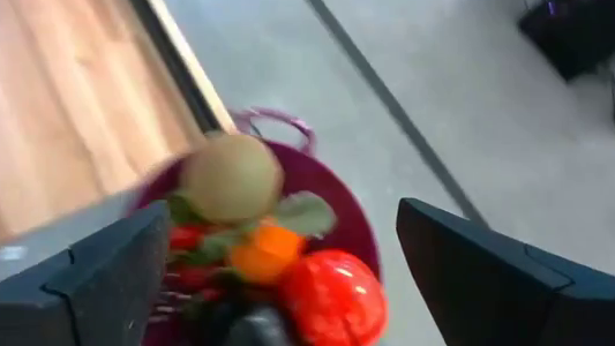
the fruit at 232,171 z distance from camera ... 18.7 centimetres.
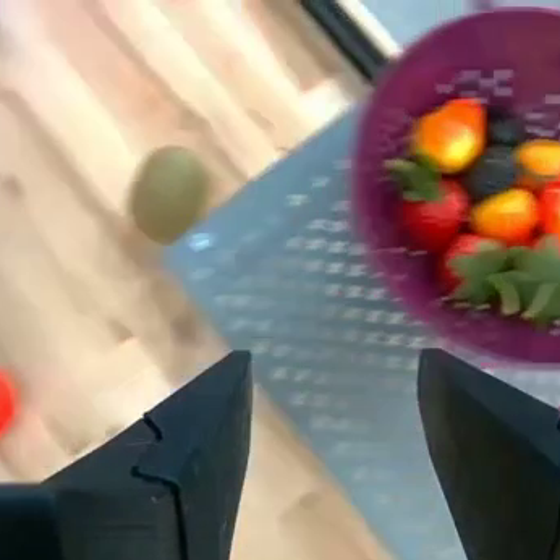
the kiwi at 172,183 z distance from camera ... 36.9 centimetres.
